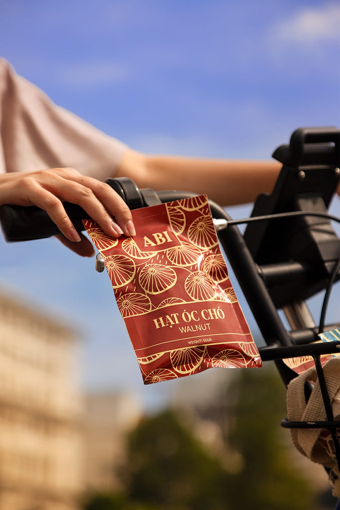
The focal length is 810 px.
1. For the point at x=284, y=188 and the red foil pouch at x=176, y=292, whose distance to the camera is larger?
The point at x=284, y=188, I'd say.
2. Estimate the real-world distance between the point at x=284, y=188 and the red foil pouch at x=176, y=292.
Around 28.2 centimetres, point to point.
3. Check: the point at x=313, y=201 nearer than 180 centimetres to camera?
yes
4. The point at x=235, y=360 — depth?
About 78.4 centimetres.
5. Report the point-to-point distance between the point at x=313, y=201 and the point at x=249, y=174.
My estimate is 16.0 centimetres.
6. How far does the camera sit from the point at x=249, y=174?
It's about 117.2 centimetres away.
